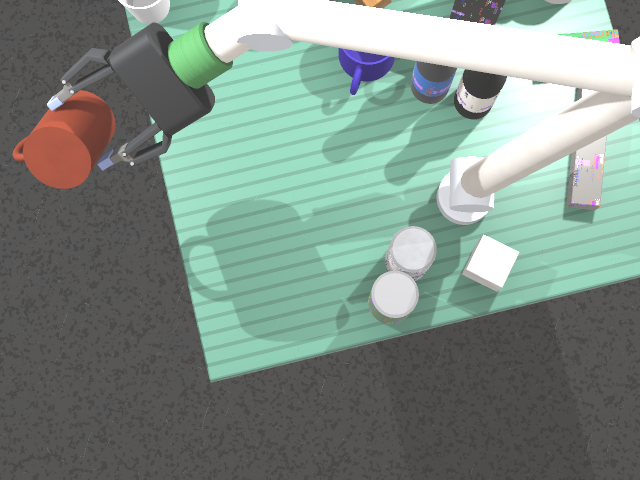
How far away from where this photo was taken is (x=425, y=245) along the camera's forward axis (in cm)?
160.7

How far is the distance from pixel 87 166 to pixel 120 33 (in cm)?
116.3

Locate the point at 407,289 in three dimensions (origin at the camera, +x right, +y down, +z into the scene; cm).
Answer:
(12.1, 6.9, 159.8)

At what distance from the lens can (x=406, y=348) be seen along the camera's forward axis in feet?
7.786

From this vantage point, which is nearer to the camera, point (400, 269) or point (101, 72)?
point (101, 72)

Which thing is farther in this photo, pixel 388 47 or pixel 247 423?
pixel 247 423

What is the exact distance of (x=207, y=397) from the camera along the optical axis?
2.360 m

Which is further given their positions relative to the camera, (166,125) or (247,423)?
(247,423)

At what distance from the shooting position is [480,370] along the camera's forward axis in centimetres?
236.6

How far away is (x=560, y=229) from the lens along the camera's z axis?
1.734 metres

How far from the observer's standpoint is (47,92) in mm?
2459

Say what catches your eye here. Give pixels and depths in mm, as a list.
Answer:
- can (393,297): 1597 mm
- cube (490,263): 1668 mm

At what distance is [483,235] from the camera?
1.675 metres

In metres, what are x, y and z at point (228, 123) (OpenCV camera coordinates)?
(-0.140, -0.178, 1.760)

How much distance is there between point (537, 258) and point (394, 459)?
0.762 m

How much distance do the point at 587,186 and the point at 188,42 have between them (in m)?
0.690

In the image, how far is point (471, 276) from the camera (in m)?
1.700

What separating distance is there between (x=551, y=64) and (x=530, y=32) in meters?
0.045
